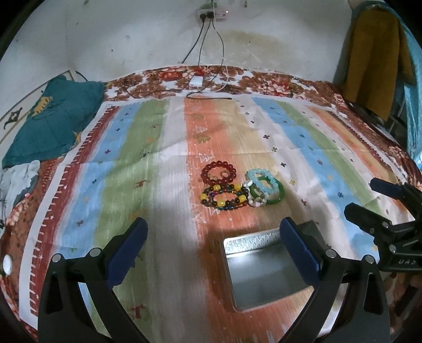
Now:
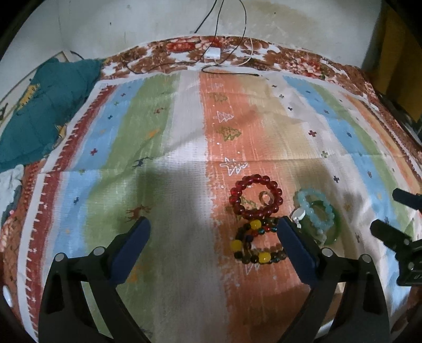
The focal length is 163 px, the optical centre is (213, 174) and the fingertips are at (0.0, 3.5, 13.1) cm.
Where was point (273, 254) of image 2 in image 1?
[228, 203]
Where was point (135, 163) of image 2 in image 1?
[141, 155]
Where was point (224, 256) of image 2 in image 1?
[196, 204]
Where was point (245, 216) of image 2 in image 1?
[210, 183]
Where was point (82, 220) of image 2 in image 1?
[99, 191]
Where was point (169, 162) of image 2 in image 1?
[162, 155]
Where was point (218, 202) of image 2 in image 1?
[193, 176]
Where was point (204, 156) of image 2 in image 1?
[185, 152]
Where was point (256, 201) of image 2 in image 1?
[218, 176]
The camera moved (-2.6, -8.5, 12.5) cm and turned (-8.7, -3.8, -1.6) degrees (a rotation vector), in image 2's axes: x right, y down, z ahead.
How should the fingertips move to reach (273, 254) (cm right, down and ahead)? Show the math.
In image 1: (228, 203)
Lens distortion: too large to triangulate
Depth ≈ 16.6 cm
Right of the camera ≈ 7.1 cm
Down from the camera ≈ 9.5 cm
Offset = (right, down, depth) - fingertips = (7.1, 9.5, 16.6) - (0.0, 3.5, 13.1) = (7.1, 6.0, 3.5) cm
Would the fingertips close on that exact spot? no
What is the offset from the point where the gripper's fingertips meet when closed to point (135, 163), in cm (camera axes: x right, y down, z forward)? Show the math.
In image 1: (141, 155)
Lens distortion: small
Without the rotation = (141, 155) rotated by (8.7, 3.8, 1.6) degrees = (153, 128)
Parallax in y = 128 - 163 = -35 px
Pixels from centre = 128 - 174 = -46 px
Depth = (focal length · move down - pixels from centre · move ahead) / parallax = (163 · (-8.5) - (-46) · 12.5) / (-35) = (-1385.5 - (-575)) / (-35) = -810.5 / (-35) = 23.2 cm
Right of the camera ≈ -12.1 cm
Down from the camera ≈ -1.7 cm
Offset = (right, down, depth) - fingertips = (-12.1, -1.7, 23.2) - (0.0, 3.5, 13.1) = (-12.1, -5.2, 10.1) cm
Would the fingertips close on that exact spot? no
